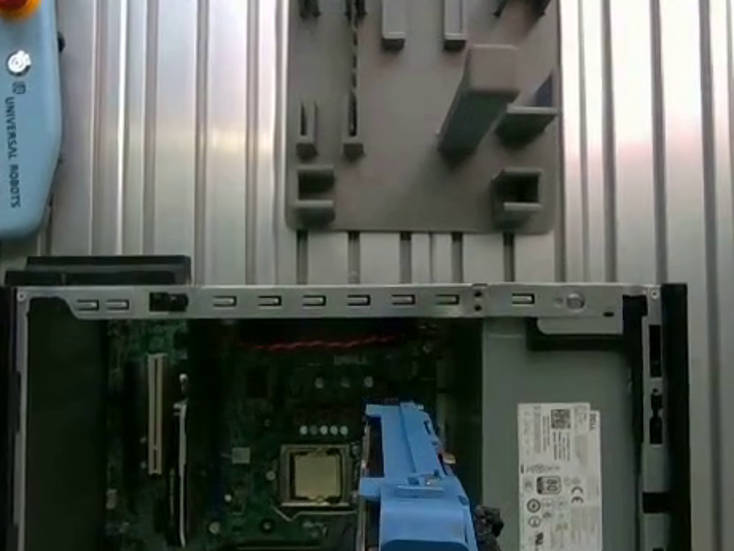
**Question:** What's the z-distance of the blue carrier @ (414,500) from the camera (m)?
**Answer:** 0.138 m.

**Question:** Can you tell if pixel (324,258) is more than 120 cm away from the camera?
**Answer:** No.

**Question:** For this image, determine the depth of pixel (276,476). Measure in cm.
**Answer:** 45.4 cm.

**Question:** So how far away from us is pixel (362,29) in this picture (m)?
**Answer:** 0.492 m.

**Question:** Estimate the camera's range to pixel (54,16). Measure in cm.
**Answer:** 46.7 cm.

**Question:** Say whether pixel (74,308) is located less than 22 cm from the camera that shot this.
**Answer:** No.

